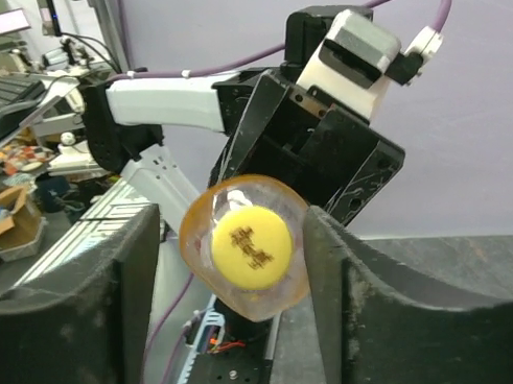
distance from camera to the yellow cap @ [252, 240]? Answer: 5.6 in
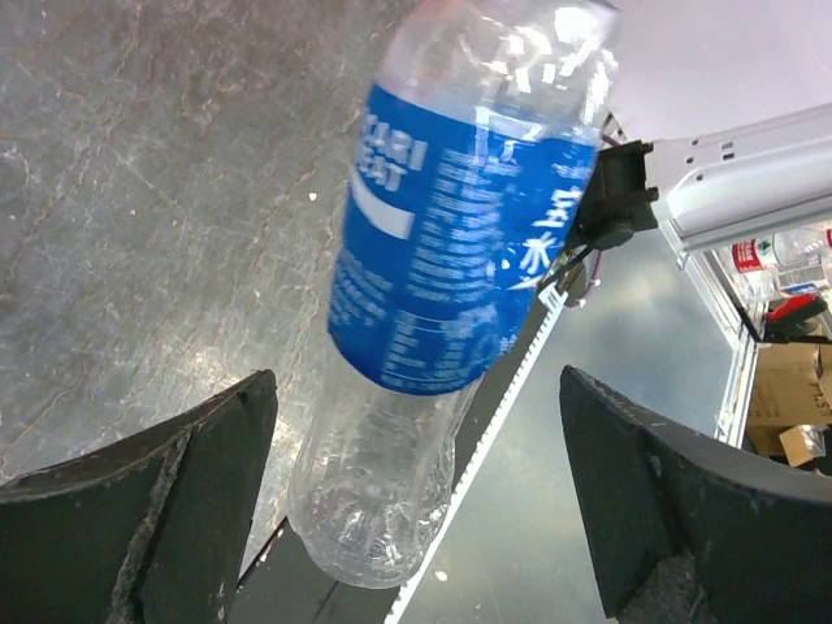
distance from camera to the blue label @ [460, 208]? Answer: 4.2 in
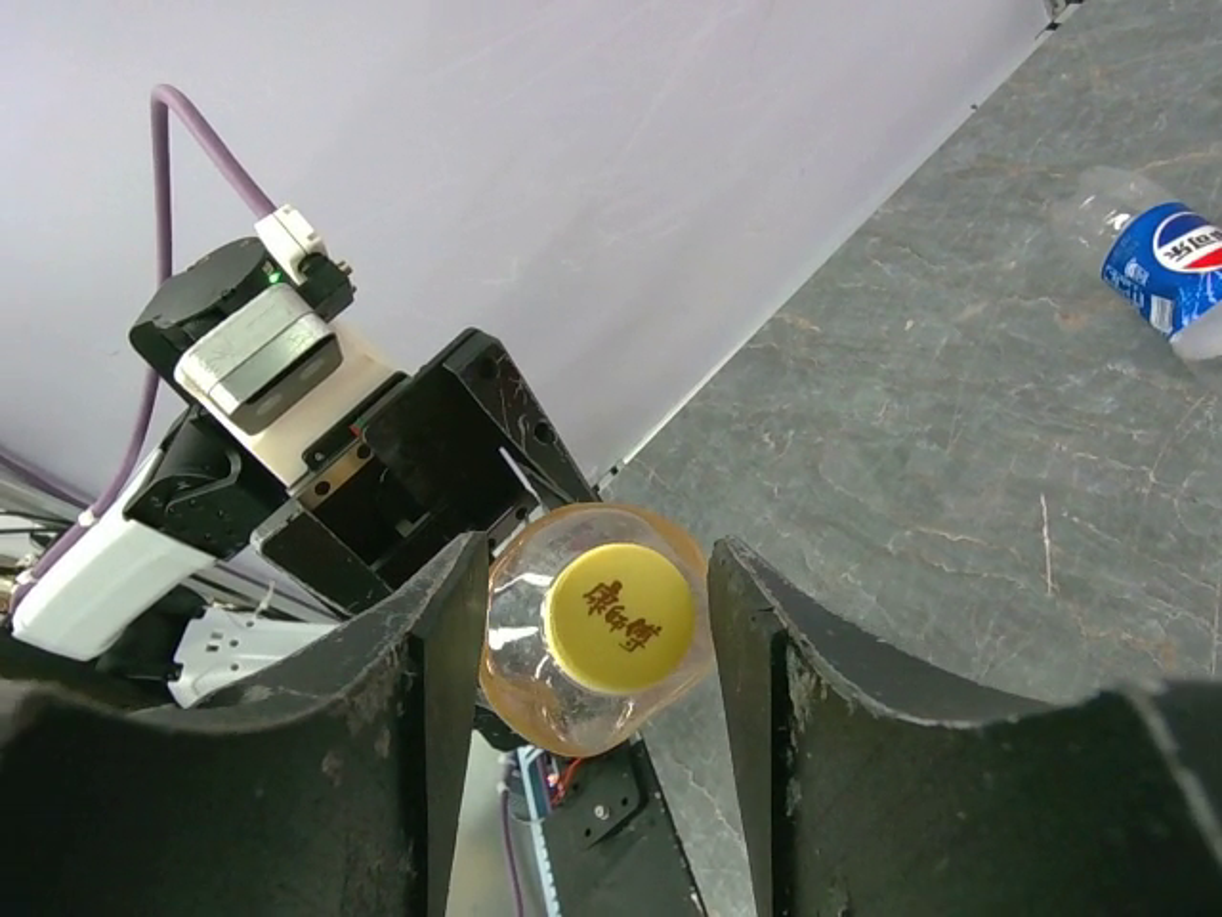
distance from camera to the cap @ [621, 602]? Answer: 5.9 in
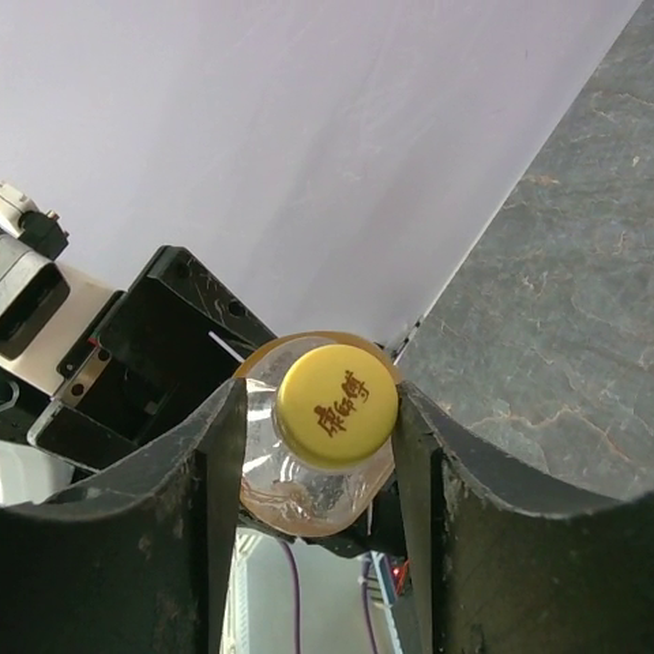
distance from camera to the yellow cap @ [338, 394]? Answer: 5.1 in
